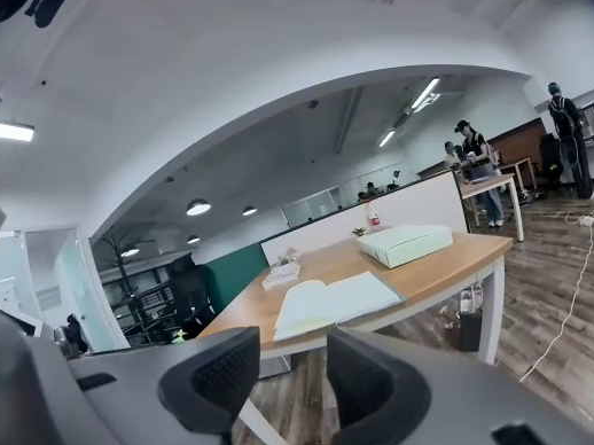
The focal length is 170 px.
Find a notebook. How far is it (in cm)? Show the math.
Pixel: (334, 298)
Endpoints: (278, 315), (384, 284)
Apparent size = √((384 − 278)² + (315 − 284)²) = 110 px
Actual size ≈ 28.7 cm
Distance = focal length × actual size / apparent size = 170 × 28.7 / 110 = 44.4 cm
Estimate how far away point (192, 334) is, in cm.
125.3
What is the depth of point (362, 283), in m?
0.45
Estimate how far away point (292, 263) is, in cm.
96.5
